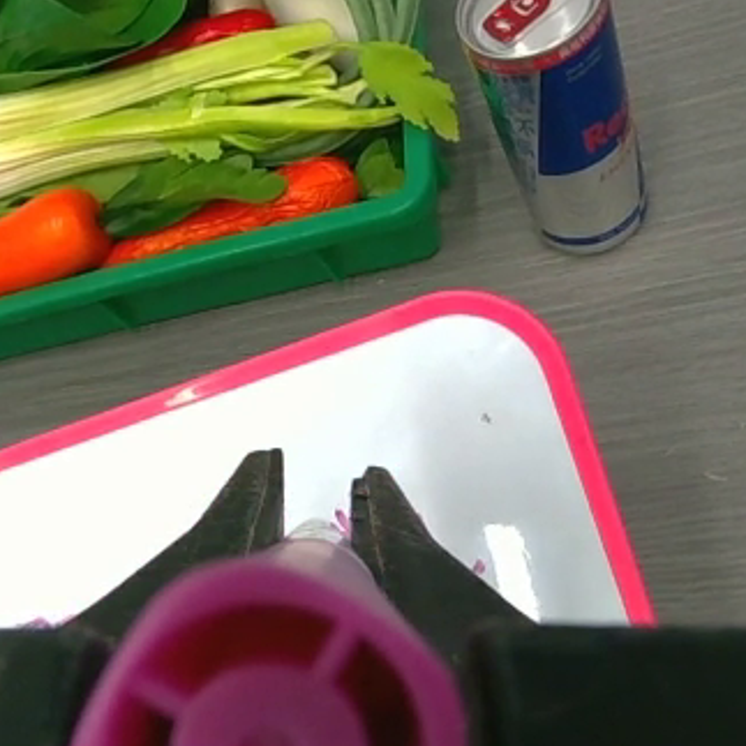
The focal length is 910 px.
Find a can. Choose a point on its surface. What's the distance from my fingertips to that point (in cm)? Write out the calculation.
Where the fingertips would meet: at (317, 483), depth ≈ 14.9 cm
Can: at (539, 28), depth ≈ 30.7 cm
Forward = object depth - fingertip depth = 30.7 - 14.9 = 15.8 cm
Right of the fingertips ≈ 7.3 cm
Down from the fingertips ≈ -13.6 cm
Distance = √(forward² + right² + down²) = √(15.8² + 7.3² + (-13.6)²) = 22.1 cm
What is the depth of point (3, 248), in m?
0.454
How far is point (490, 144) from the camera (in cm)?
46.0
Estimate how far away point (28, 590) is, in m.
0.251
